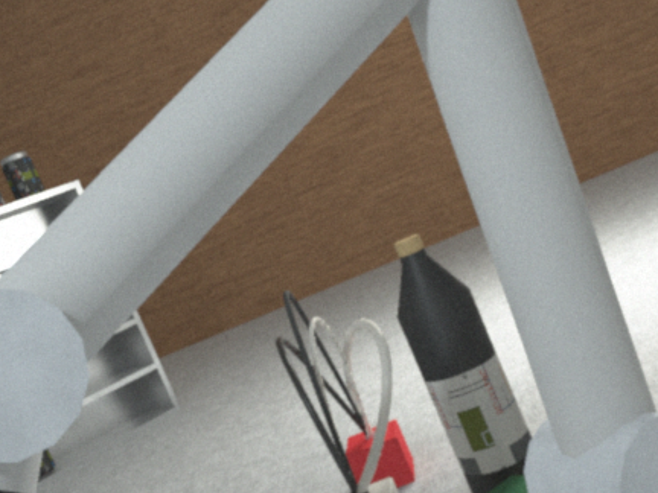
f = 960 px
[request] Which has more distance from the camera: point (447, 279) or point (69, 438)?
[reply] Point (69, 438).
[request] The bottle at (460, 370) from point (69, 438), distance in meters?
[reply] About 1.800 m.
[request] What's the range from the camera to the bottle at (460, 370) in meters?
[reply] About 1.044 m.
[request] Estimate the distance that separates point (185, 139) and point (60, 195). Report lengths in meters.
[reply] About 2.099 m.
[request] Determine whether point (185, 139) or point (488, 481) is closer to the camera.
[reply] Point (185, 139).
